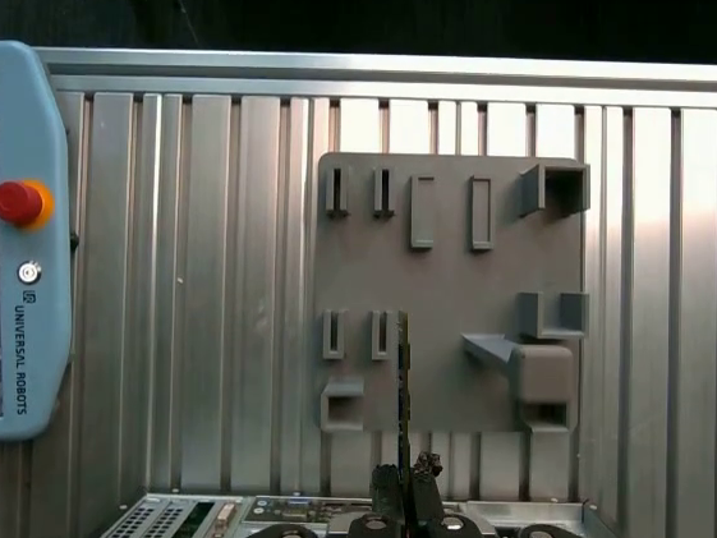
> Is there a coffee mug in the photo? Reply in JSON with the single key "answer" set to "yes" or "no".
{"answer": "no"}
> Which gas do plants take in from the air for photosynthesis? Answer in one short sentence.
Plants take in carbon dioxide for photosynthesis.
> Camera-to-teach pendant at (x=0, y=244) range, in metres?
Roughly 0.370 m.
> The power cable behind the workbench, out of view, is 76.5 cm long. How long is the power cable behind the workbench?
The power cable behind the workbench is 76.5 cm long.
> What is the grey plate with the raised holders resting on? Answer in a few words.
A grooved metal surface
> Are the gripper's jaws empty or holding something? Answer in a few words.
Holding something
